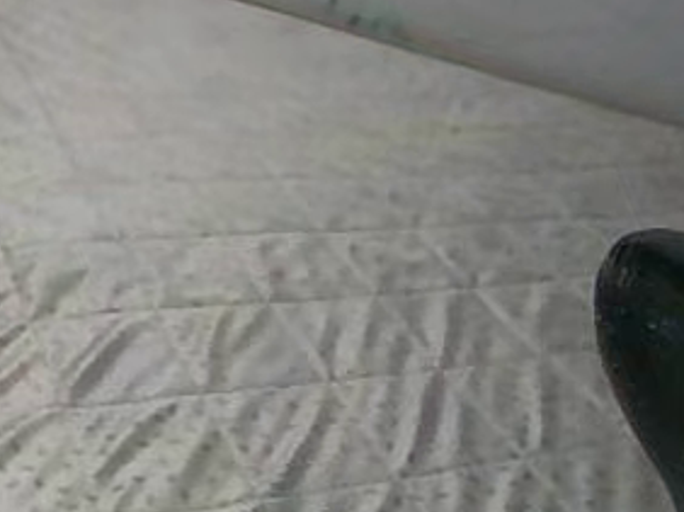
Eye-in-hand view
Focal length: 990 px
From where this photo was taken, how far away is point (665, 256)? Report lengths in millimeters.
96
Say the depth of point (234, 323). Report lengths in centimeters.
73.9
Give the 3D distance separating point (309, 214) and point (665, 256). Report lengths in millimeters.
807
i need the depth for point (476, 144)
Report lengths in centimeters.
110.7
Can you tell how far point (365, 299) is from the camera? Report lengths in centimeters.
80.5
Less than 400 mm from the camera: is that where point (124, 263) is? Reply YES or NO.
NO.
